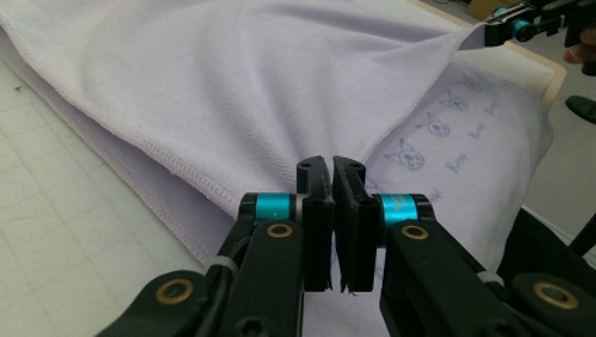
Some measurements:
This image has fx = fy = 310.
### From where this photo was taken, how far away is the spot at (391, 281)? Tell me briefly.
The spot at (391, 281) has a depth from the camera of 7.2 centimeters.

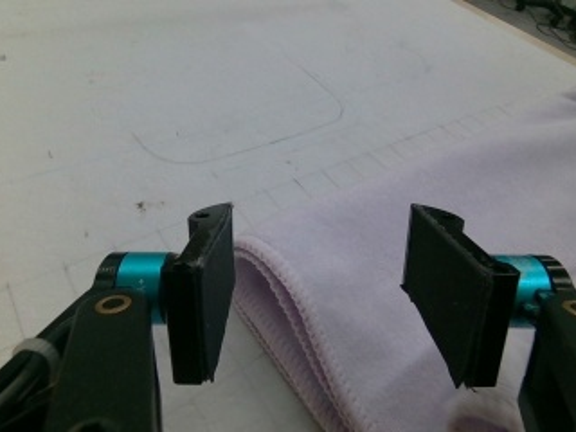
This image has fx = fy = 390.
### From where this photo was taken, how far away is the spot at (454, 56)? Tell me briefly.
The spot at (454, 56) has a depth from the camera of 38.3 centimeters.

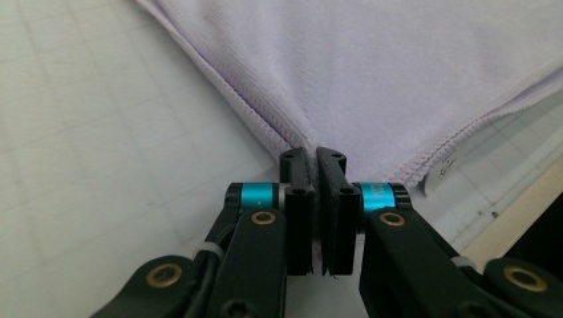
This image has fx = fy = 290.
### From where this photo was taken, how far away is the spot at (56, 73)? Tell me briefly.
The spot at (56, 73) has a depth from the camera of 12.7 centimeters.

